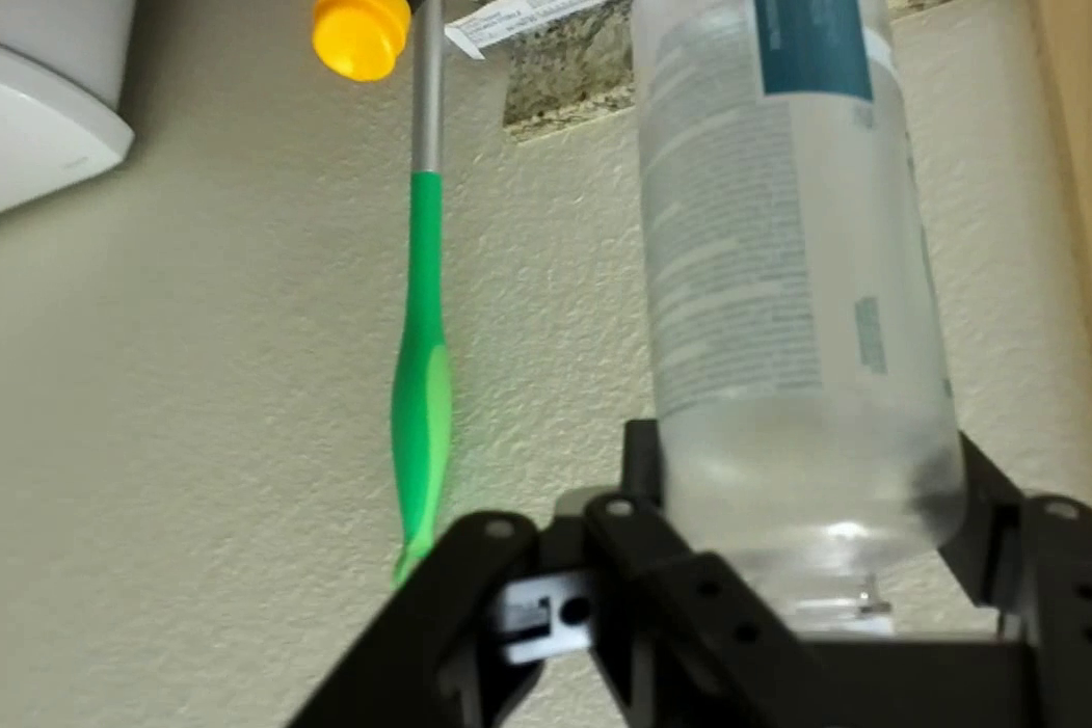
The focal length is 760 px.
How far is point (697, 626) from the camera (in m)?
0.09
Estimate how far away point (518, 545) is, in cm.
11.1
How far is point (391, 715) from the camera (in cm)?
8.1
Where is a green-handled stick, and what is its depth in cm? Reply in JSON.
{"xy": [422, 385], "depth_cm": 40.3}
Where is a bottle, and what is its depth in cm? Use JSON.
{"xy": [815, 474], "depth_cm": 12.9}
